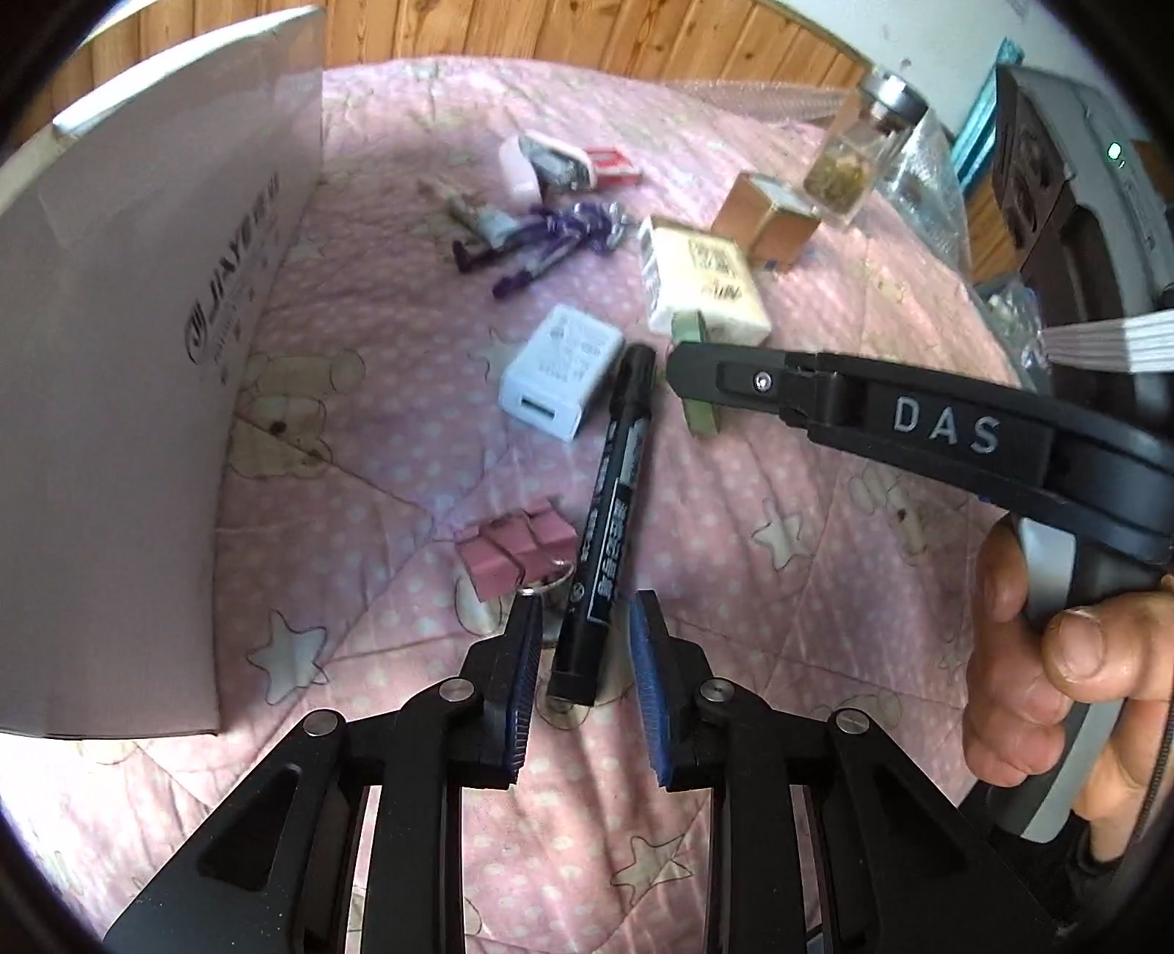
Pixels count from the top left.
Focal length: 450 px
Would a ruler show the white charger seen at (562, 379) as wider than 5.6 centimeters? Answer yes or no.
No.

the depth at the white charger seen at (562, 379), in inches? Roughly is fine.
About 6 inches from the camera.

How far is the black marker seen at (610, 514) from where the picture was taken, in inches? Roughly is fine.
I'd say 5 inches.

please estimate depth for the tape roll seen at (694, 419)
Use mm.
Approximately 168 millimeters.

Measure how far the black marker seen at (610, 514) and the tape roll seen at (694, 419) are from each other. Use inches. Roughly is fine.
About 2 inches apart.

